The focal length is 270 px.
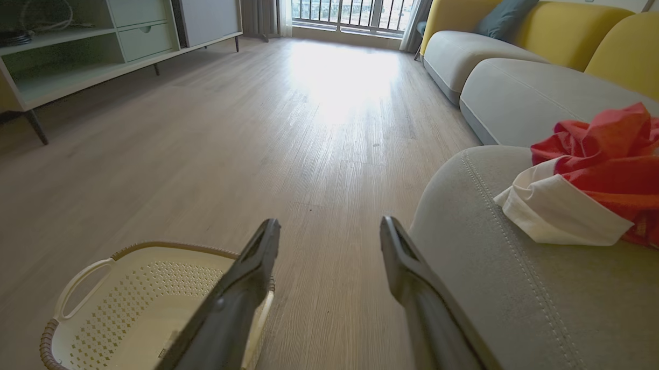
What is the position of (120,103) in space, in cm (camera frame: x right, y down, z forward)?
(-111.1, -43.3, 137.0)

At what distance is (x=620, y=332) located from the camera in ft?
0.666

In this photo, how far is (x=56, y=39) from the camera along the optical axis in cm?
94.8

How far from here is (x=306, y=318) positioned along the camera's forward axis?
0.554 m

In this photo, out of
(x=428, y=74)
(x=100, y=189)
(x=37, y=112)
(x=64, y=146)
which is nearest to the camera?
(x=100, y=189)

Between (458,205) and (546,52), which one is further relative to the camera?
(546,52)

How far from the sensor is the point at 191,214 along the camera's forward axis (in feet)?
2.513

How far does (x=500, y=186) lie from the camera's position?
37.8 cm

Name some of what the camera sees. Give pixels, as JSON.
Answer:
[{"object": "cabinet", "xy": [90, 43]}]

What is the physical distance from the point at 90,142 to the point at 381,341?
1281 millimetres

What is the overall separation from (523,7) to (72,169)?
2.869m

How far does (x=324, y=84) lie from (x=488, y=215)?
5.673ft

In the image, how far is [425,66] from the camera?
257.6 centimetres

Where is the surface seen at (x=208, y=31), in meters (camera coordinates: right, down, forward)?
(-0.879, -1.110, 1.882)

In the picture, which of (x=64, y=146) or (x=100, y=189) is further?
(x=64, y=146)

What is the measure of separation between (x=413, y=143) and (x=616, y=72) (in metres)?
0.979

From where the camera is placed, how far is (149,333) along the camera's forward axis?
488 millimetres

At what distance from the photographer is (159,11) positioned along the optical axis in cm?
141.7
